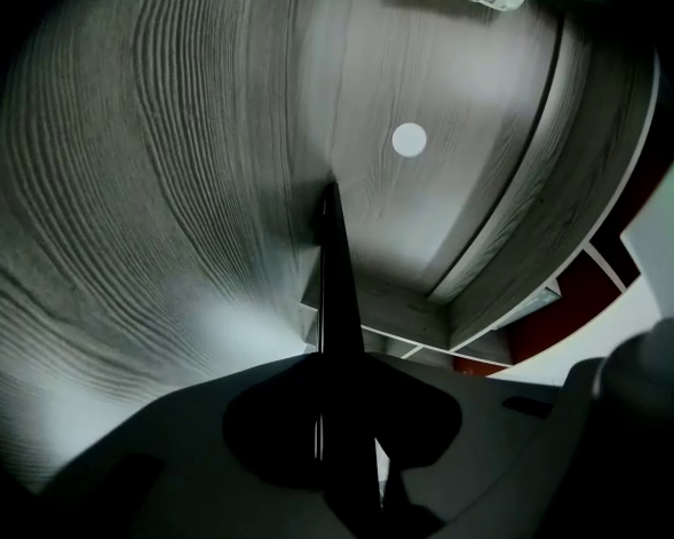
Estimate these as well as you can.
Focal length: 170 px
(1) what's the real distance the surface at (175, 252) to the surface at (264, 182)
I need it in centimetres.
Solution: Approximately 9.3 centimetres
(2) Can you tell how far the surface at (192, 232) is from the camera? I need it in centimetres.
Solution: Approximately 8.7 centimetres
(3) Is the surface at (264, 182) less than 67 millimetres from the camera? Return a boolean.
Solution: False
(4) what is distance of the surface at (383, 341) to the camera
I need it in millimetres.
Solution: Approximately 569 millimetres
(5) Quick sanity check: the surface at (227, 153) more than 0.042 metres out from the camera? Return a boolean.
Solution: True
